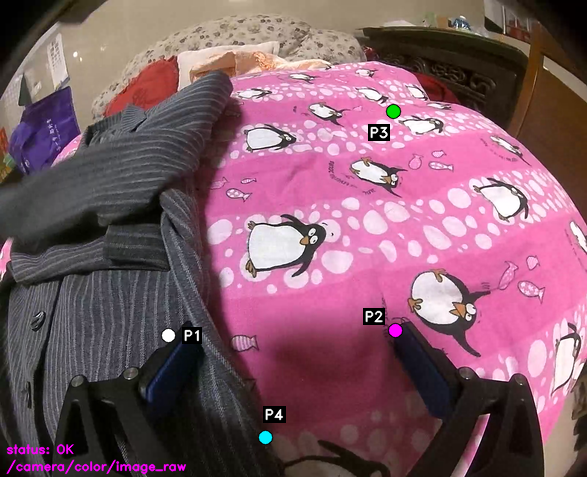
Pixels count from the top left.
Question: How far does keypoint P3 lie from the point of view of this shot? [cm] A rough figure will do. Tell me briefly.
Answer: That's 24 centimetres.

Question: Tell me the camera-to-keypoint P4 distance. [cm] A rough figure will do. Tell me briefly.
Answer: Maybe 7 centimetres.

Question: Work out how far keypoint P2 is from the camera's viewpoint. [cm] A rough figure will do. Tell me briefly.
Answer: I'd say 10 centimetres.

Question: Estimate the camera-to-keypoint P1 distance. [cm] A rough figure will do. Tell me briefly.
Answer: The camera is 10 centimetres from keypoint P1.

